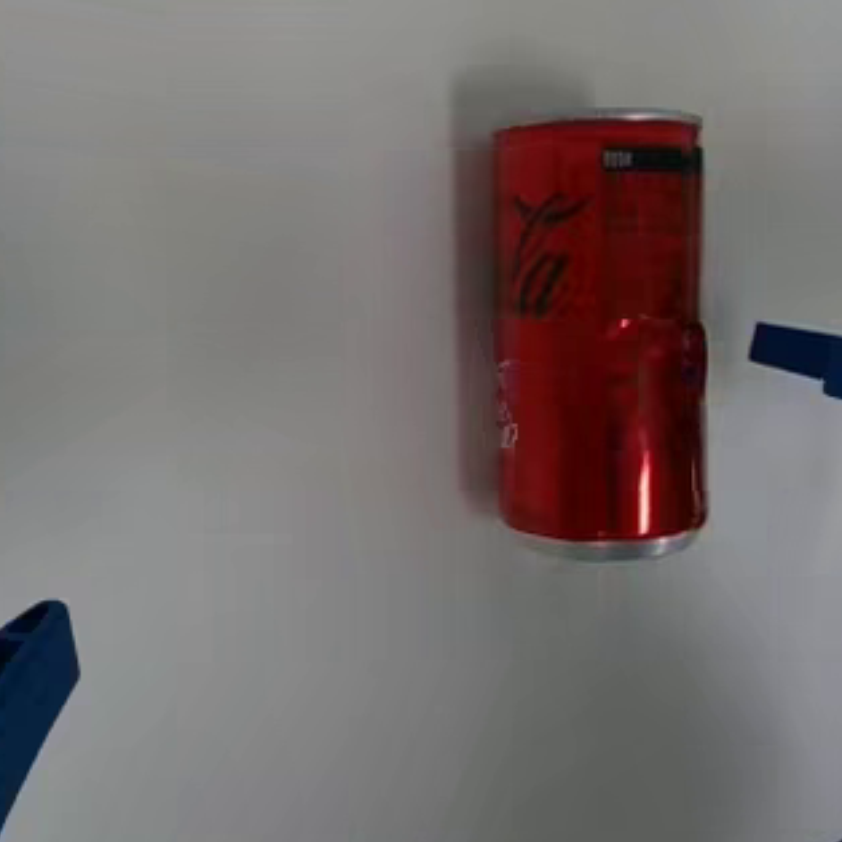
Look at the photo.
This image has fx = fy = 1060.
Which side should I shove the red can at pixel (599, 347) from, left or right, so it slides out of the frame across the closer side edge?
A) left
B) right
A
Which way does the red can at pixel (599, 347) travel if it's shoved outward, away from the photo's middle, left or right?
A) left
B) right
B
